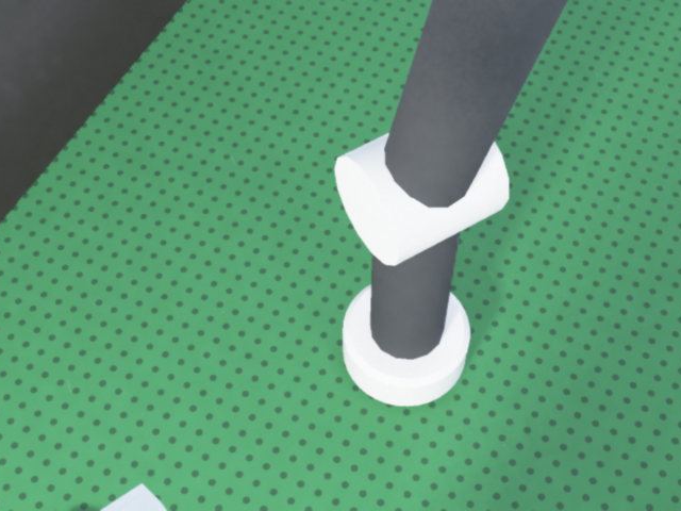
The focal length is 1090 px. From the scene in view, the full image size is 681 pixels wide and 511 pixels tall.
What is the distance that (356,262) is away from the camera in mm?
753

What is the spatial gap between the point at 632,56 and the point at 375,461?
394mm

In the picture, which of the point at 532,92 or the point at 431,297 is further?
the point at 532,92

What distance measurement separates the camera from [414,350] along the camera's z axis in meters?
0.664

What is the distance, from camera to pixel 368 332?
0.684 m

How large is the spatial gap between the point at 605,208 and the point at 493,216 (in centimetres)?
8.2

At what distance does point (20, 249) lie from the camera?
2.492 feet

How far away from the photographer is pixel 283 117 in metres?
0.822

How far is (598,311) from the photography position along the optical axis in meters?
0.732

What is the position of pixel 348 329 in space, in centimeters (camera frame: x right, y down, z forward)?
(0.5, 4.7, 68.6)

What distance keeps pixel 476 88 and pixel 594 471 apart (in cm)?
33.4

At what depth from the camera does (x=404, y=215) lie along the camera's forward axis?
52.4 cm

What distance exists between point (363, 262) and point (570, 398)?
16.7 cm

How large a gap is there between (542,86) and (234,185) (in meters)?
0.250

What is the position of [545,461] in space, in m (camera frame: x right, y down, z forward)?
(0.127, 0.128, 0.675)

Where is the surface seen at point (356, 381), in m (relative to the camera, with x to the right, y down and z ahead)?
(0.011, 0.080, 0.696)

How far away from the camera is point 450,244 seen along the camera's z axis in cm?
57.7

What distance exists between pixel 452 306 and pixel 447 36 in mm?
312

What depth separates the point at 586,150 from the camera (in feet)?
2.639
